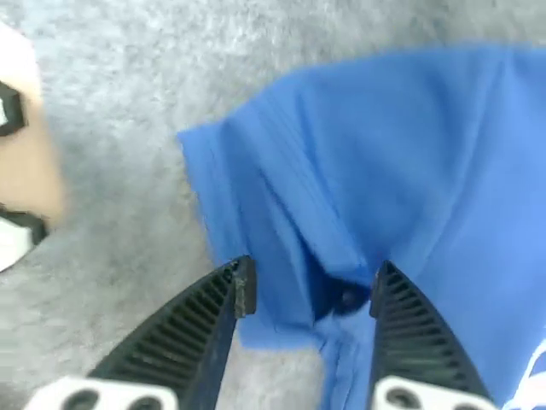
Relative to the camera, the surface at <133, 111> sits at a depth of 15.1 cm.
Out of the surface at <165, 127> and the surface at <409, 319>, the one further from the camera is the surface at <165, 127>.
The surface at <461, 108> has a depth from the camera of 13.3 cm.
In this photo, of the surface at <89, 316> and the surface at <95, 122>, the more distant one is the surface at <89, 316>.
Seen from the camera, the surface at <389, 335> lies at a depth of 9.3 cm.
